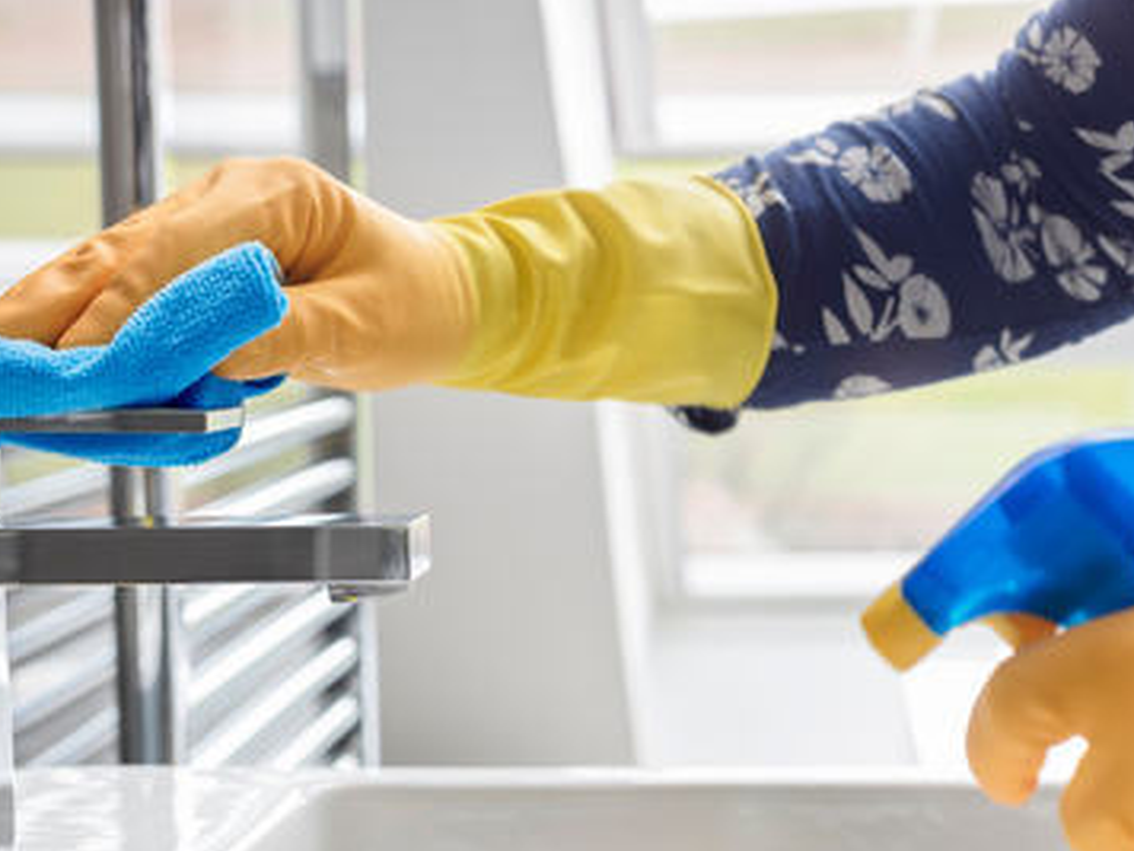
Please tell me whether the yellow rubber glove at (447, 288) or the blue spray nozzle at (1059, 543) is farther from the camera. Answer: The yellow rubber glove, I'd say.
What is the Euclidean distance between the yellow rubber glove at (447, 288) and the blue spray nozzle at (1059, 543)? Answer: My estimate is 0.296 metres.
